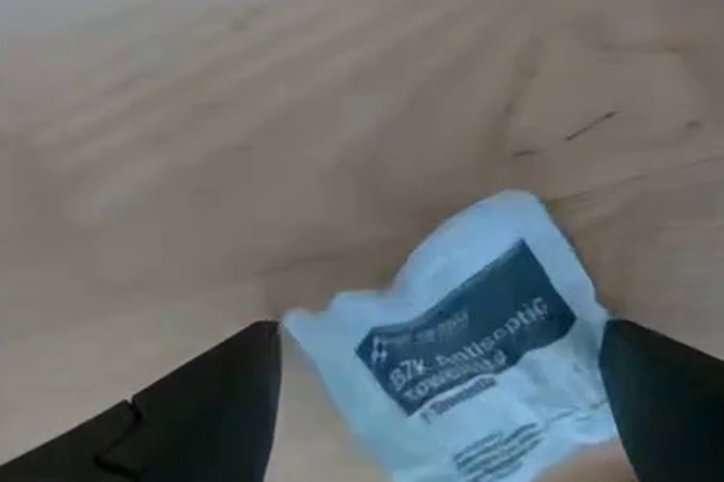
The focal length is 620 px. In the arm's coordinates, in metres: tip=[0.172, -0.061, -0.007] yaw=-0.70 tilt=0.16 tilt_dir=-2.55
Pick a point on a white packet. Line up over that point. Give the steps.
White packet: pixel (459, 360)
Going straight down, the gripper lands at: (439, 341)
Gap right in the picture ~ 0.004 m
Gap up in the picture ~ 0.002 m
Picture right, in the arm's axes = (cos(yaw), sin(yaw)) = (cos(-0.70), sin(-0.70)) = (0.765, -0.644)
Picture up, in the arm's axes = (-sin(yaw), cos(yaw)) = (0.644, 0.765)
Move = gap right * picture right + gap up * picture up = 0.004 * (0.765, -0.644) + 0.002 * (0.644, 0.765) = (0.004, -0.001) m
Target = tip + move = (0.172, -0.061) + (0.004, -0.001) = (0.176, -0.062) m
Distance to move = sqrt(0.004**2 + (-0.001)**2) = 0.004 m
Lined up before the move (within 0.02 m)? 0.004 < 0.02, so yes
